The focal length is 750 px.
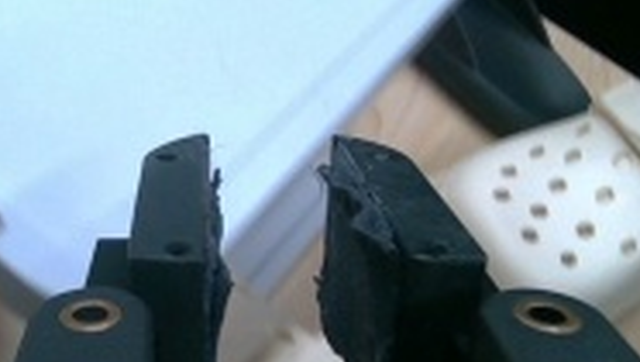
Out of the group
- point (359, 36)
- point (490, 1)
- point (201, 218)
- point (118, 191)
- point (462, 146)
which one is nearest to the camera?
point (201, 218)

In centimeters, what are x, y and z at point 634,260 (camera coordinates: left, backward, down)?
(-13.6, -35.6, 3.5)

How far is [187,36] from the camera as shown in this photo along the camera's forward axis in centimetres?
17.1

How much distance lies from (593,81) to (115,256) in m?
0.55

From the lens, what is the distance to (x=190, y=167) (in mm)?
89

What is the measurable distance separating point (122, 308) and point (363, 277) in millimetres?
31

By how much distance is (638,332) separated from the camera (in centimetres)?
42.4

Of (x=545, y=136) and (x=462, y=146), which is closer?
(x=545, y=136)

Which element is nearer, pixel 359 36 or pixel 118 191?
pixel 118 191

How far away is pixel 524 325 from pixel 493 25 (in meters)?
0.48

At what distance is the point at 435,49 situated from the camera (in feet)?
1.61

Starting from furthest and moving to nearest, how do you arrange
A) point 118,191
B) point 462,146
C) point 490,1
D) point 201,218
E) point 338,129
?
point 490,1 → point 462,146 → point 338,129 → point 118,191 → point 201,218

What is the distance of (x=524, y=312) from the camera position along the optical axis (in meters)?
0.07

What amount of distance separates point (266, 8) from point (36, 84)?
0.216ft

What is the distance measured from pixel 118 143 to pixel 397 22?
92 mm

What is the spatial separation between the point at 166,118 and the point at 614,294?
0.26 metres

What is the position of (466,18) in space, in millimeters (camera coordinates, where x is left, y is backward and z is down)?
(-94, -517, -107)

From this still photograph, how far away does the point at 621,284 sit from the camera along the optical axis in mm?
354

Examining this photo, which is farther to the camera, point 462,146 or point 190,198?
point 462,146

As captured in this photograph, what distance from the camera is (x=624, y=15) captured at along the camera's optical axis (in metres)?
0.77

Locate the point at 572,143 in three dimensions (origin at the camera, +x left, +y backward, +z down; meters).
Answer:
(-0.120, -0.387, -0.018)

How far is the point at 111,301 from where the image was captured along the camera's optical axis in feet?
0.22

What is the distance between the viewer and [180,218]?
78 mm
